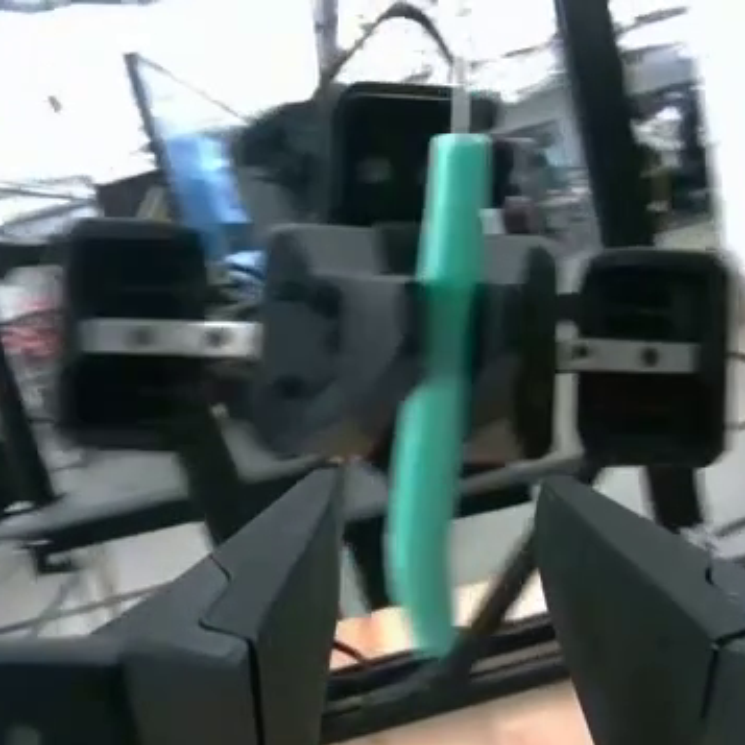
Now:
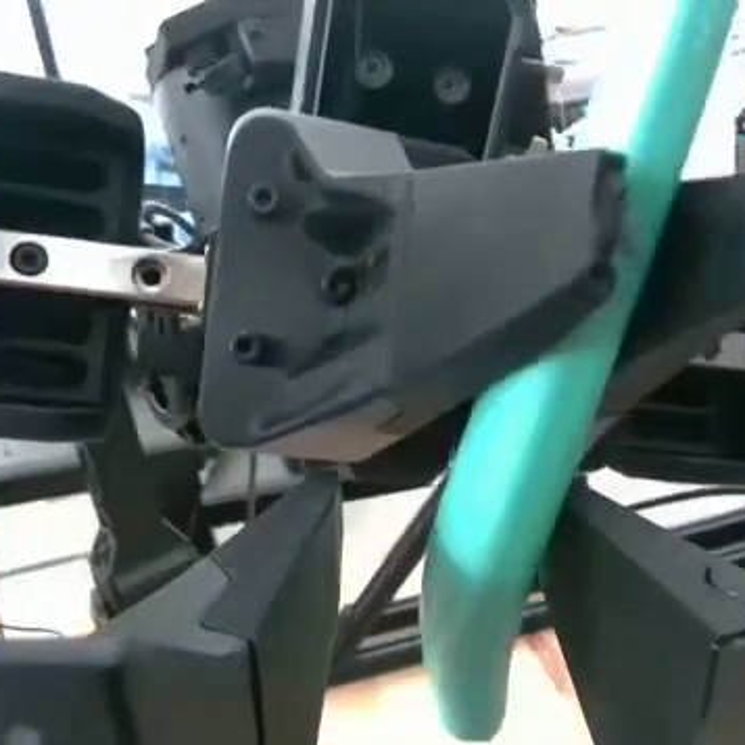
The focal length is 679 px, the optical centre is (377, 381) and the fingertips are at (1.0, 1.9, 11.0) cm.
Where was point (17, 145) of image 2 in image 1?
[131, 262]
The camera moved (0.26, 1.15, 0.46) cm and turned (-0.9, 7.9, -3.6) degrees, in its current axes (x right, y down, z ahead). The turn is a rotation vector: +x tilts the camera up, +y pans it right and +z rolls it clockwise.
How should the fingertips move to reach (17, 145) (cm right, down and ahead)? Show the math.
Same point in image 1: (131, 262)
Lens distortion: small
With the camera's turn undone = (131, 262) rotated by (0.9, -7.9, 3.6) degrees = (27, 224)
Parallax in y = 224 − 145 = 79 px
Pixels from centre = 224 − 381 = -157 px
Depth = (focal length × move down − pixels from centre × move ahead) ÷ parallax = (679 × 1.15 − (-157) × 0.46) ÷ 79 = (780.85 − (-72.22)) ÷ 79 = 853.07 ÷ 79 = 10.8 cm
Right of the camera = (x − centre x) × depth ÷ focal length = (17 − 377) × 10.8 ÷ 679 = -5.7 cm
Down from the camera = (y − centre y) × depth ÷ focal length = (145 − 381) × 10.8 ÷ 679 = -3.8 cm
Offset = (right, down, depth) − fingertips = (-5.7, -3.8, 10.8) − (1.0, 1.9, 11.0) = (-6.7, -5.7, -0.2) cm
Between the fingers? no
